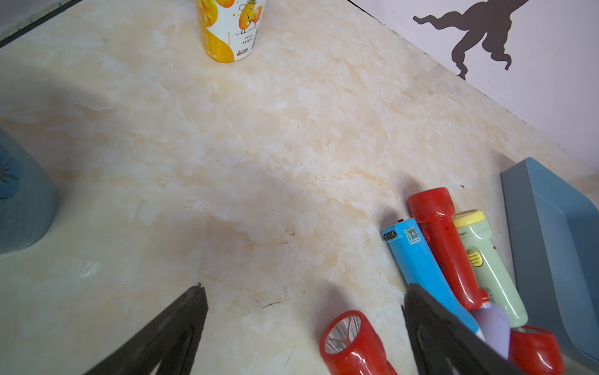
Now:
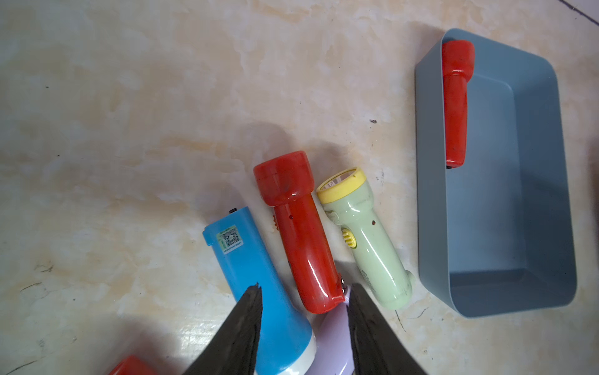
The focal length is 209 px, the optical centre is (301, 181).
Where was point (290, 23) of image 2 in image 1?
[409, 120]
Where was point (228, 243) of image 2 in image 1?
[412, 237]
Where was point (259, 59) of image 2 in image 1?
[396, 135]
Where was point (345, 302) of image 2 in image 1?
[483, 307]
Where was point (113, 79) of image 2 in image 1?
[327, 129]
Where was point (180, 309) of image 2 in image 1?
[365, 289]
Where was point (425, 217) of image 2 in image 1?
[511, 259]
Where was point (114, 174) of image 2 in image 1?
[327, 182]
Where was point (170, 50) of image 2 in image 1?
[353, 121]
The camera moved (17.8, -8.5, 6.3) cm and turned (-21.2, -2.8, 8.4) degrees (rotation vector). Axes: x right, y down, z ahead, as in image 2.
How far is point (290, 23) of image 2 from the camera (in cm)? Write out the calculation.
Same point in image 1: (409, 120)
Lens distortion: small, but non-square pixels can throw off triangulation
Depth ~ 20.8 cm
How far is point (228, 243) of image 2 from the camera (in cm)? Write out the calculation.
Same point in image 1: (412, 237)
Lens distortion: small
Corrected for the turn = (412, 237) rotated by (21.2, 2.8, -8.4) degrees = (425, 141)
Shift in x = 425 - 228 = 197 px
Pixels from centre = 425 - 301 = 124 px
Depth = (focal length * move right - pixels from centre * move ahead) / shift = (209 * 17.8 - 124 * 6.3) / 197 = (3720.2 - 781.2) / 197 = 2939 / 197 = 14.9 cm
